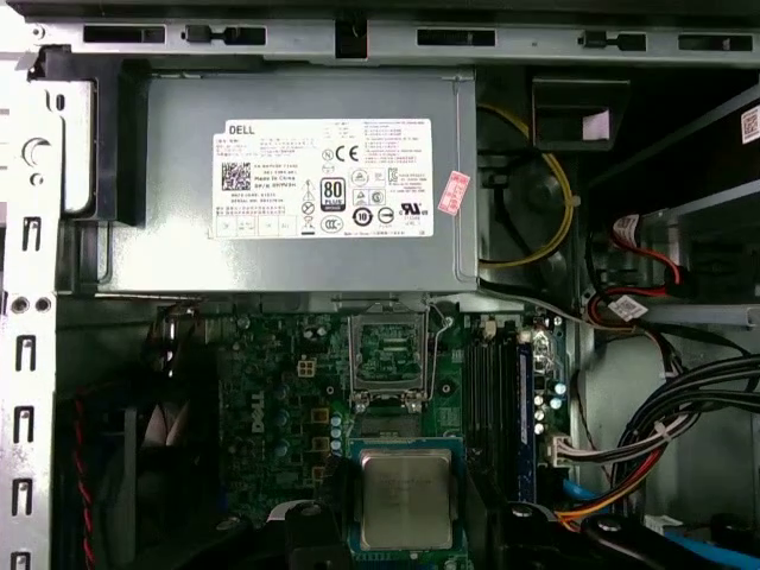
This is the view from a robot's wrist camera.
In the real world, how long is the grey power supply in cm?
11.5cm

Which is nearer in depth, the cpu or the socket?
the cpu

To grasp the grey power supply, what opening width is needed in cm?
7.9cm

